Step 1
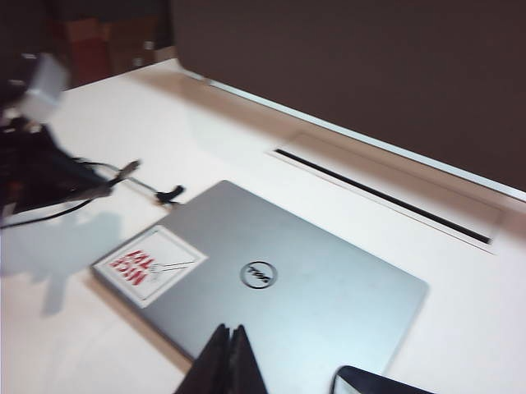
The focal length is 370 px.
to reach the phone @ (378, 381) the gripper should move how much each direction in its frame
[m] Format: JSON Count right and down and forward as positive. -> {"right_m": 0.103, "down_m": 0.229, "forward_m": 0.135}
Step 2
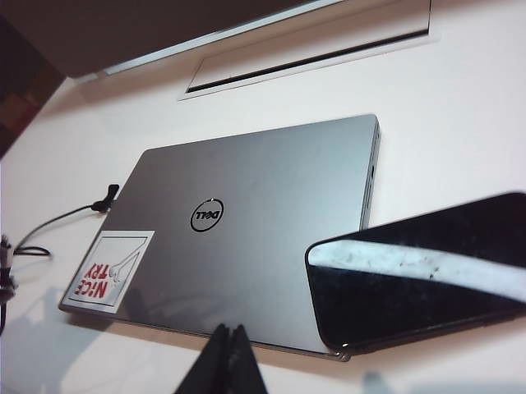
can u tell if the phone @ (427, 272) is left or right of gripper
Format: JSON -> {"value": "right"}
